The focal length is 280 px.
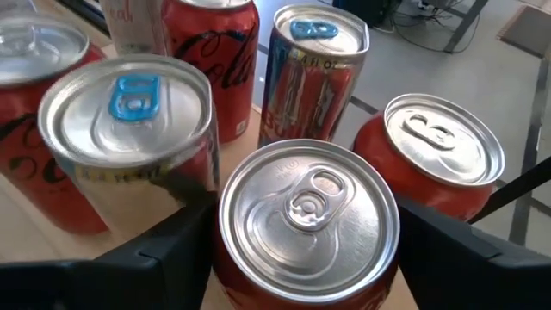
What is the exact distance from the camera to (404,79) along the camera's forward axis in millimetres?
1985

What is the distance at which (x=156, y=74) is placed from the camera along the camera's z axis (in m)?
0.101

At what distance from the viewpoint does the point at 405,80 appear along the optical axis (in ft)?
6.501

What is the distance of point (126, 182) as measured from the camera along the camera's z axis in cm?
8.0

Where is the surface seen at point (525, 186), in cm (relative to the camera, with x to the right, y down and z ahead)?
(14.9, 1.8, 16.8)

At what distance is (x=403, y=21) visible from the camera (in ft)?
8.060

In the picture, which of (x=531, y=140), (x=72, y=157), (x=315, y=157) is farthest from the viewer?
(x=531, y=140)

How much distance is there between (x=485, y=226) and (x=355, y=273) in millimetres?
1645

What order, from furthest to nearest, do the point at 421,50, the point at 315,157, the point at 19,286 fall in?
the point at 421,50, the point at 315,157, the point at 19,286

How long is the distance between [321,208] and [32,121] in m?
0.118

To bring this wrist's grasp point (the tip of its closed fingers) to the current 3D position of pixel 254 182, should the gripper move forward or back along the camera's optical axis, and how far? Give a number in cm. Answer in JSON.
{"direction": "back", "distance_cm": 1.8}

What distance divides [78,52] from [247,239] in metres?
0.113

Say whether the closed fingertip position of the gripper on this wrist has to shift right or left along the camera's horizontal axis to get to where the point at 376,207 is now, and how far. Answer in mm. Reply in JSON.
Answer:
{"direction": "right", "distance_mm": 20}

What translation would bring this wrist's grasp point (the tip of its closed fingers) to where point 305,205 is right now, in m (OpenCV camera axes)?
(-0.003, -0.004, -0.024)

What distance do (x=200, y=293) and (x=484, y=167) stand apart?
119 mm

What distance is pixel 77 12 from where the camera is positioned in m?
0.432

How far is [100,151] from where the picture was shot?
0.079 metres

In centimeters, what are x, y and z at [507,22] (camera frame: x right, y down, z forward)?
(227.3, -133.7, 276.5)

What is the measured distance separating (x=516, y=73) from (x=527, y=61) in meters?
0.302

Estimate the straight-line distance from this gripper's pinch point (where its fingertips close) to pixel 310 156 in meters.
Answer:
0.021

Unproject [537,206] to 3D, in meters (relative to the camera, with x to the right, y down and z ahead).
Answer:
(1.373, 0.266, 1.474)

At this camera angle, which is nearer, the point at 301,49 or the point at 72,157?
the point at 72,157

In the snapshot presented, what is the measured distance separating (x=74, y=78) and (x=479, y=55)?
299.5 cm

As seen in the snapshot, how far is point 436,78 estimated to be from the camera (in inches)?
80.71

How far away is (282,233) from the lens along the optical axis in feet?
0.267

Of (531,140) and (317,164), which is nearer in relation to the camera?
(317,164)

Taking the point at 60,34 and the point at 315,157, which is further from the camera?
the point at 60,34
